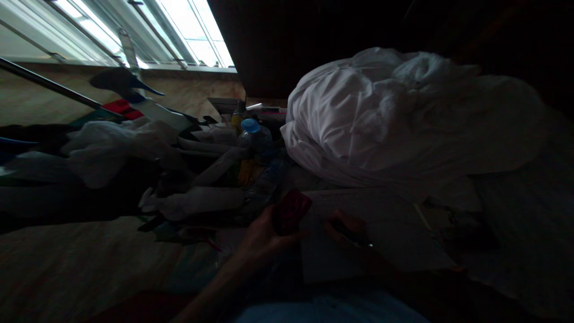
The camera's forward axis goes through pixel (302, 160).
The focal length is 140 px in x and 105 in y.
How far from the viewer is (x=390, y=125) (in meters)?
0.186

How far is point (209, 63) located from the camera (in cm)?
482.2

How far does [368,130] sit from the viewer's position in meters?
0.191

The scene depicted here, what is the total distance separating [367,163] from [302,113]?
6.96 inches

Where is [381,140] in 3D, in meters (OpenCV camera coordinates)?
(0.109, -0.037, 0.197)

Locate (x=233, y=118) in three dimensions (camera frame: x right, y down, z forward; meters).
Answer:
(-0.176, -0.143, 0.364)

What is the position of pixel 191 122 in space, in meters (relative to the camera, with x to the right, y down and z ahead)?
(-0.315, -0.144, 0.404)

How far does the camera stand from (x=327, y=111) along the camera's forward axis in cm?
21.1

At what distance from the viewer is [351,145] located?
0.203 metres

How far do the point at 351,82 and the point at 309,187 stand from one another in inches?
13.02

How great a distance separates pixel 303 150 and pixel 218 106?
0.325 meters

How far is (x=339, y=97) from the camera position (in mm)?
211

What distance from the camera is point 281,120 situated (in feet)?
1.463

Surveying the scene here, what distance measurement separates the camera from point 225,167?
0.373 m

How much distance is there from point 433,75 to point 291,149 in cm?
26.8

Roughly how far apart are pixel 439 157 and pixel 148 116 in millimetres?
614

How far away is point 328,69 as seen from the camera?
298mm

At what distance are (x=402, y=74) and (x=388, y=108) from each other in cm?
10.3
